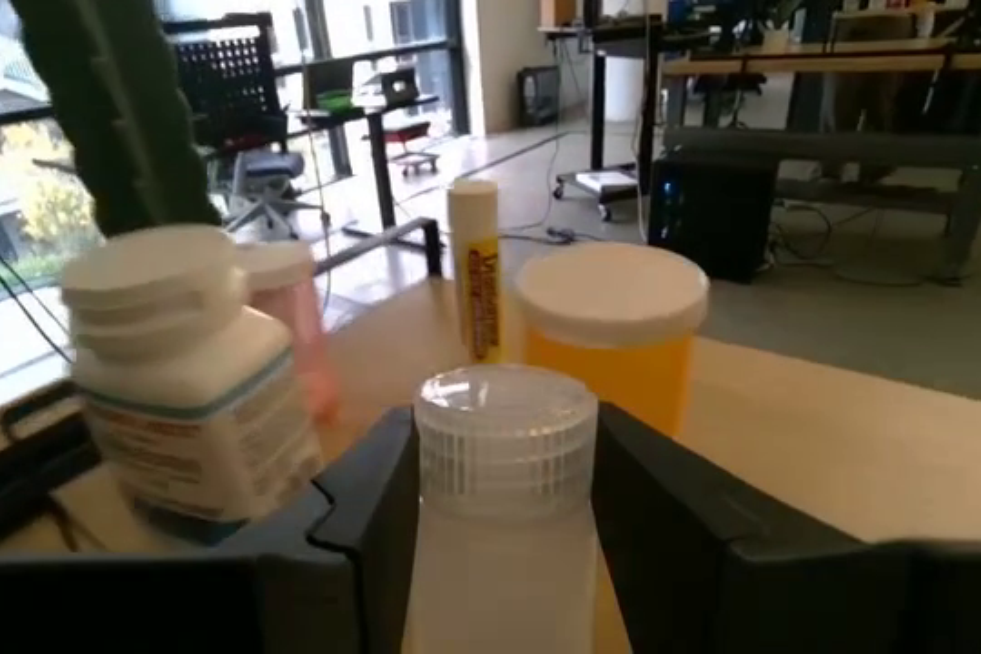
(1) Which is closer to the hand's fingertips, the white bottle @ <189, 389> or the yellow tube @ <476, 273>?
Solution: white bottle
